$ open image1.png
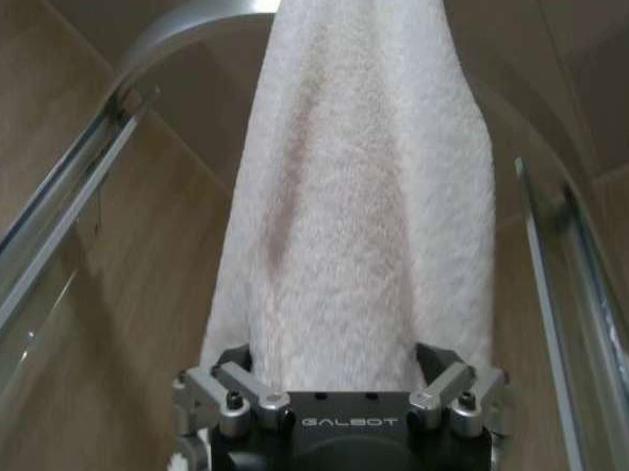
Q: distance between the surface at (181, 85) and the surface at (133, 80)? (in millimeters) 451
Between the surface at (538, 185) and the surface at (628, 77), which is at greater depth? surface at (628, 77)
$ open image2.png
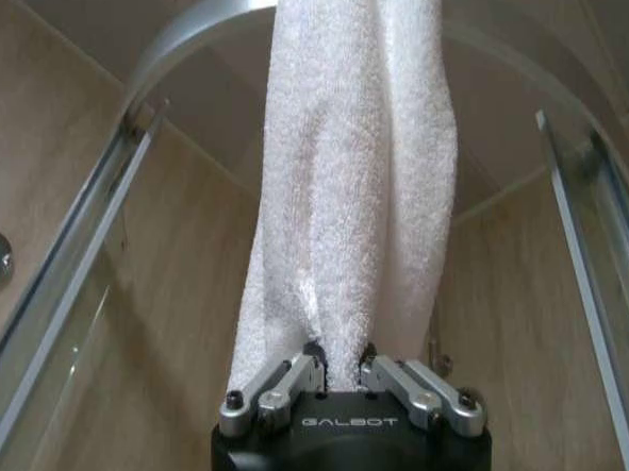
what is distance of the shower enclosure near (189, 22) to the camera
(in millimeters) 427
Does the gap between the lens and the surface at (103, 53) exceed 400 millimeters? yes
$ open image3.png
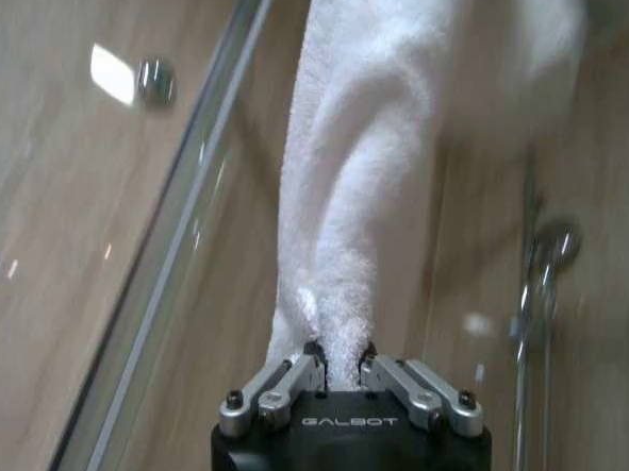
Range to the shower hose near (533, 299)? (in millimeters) 898
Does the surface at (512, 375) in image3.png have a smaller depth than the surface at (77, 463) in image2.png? no
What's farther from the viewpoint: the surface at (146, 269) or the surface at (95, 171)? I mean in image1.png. surface at (146, 269)
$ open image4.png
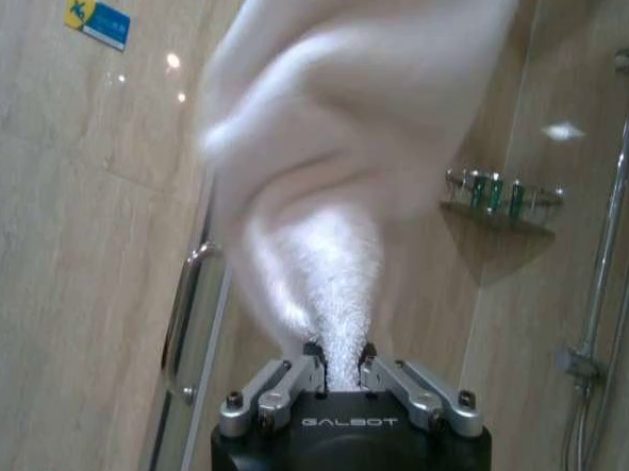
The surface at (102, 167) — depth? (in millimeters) 818
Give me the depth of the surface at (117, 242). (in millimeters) 832
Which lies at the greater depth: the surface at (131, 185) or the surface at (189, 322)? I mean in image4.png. surface at (131, 185)
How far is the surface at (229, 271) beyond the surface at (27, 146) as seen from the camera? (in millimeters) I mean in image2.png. 227
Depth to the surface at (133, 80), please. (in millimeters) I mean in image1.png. 493
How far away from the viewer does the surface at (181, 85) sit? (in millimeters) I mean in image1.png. 915
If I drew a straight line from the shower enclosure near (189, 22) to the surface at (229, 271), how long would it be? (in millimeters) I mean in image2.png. 682
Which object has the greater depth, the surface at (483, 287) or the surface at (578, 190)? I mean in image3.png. surface at (483, 287)
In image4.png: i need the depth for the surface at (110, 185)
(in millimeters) 824
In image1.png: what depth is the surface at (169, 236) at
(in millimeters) 970
